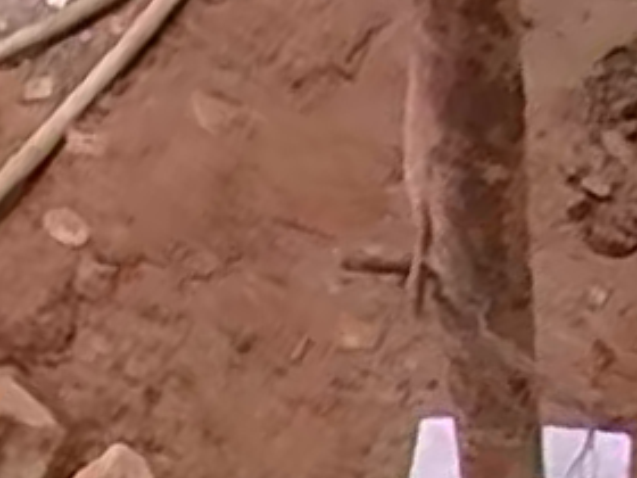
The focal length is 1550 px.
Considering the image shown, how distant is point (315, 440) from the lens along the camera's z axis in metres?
1.080

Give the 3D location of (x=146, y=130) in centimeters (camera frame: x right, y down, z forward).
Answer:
(-13.5, -8.5, 124.1)

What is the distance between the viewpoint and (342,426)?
3.546 feet

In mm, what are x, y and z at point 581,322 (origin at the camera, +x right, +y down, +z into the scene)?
(192, 61, 1130)

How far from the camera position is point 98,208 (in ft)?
3.865

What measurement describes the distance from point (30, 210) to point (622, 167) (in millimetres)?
467

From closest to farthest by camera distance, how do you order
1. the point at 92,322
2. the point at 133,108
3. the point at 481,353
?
the point at 481,353
the point at 92,322
the point at 133,108

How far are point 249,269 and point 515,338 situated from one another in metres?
0.496

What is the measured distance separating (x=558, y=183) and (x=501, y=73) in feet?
2.134

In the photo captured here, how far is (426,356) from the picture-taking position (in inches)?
43.29

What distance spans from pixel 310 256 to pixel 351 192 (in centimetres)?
6.1

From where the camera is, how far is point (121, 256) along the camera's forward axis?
3.787 feet

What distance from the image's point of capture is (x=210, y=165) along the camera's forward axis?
121.5 centimetres

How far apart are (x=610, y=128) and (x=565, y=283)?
189 millimetres

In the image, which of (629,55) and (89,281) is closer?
(89,281)

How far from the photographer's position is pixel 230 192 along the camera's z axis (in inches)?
47.19

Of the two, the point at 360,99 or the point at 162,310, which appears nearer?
the point at 162,310

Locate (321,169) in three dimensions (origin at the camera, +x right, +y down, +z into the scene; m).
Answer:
(0.003, -0.054, 1.213)

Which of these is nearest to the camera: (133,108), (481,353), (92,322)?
(481,353)

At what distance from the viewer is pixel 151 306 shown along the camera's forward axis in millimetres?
1121

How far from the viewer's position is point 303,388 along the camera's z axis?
111.0 centimetres

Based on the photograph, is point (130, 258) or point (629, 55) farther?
point (629, 55)

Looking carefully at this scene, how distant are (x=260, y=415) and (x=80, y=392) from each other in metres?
0.126
